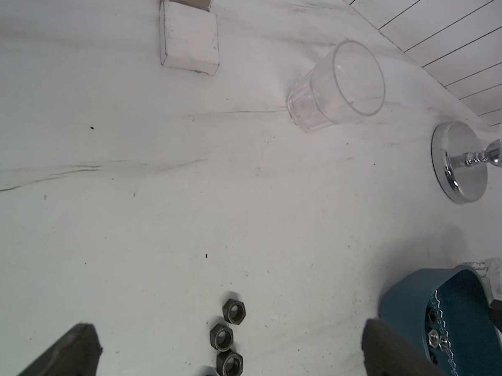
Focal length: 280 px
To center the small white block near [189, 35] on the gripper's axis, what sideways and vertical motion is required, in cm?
Move 3.1 cm left and 7.7 cm up.
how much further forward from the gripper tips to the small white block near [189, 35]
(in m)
The small white block near [189, 35]: 0.271 m.
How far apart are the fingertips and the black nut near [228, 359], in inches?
Distance is 8.5 in.
